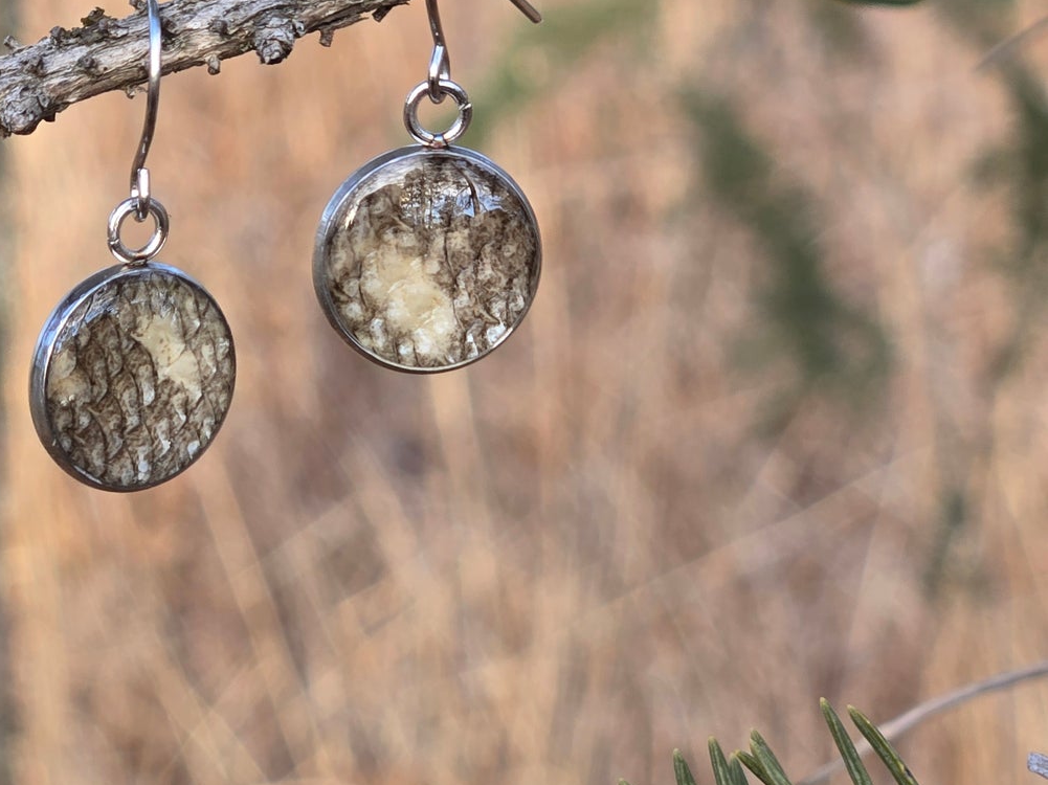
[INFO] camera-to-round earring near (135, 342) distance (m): 0.150
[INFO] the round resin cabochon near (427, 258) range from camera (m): 0.150
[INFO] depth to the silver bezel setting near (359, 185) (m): 0.150
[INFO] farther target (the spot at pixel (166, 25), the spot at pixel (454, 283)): spot at pixel (454, 283)
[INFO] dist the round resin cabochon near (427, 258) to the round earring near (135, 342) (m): 0.019
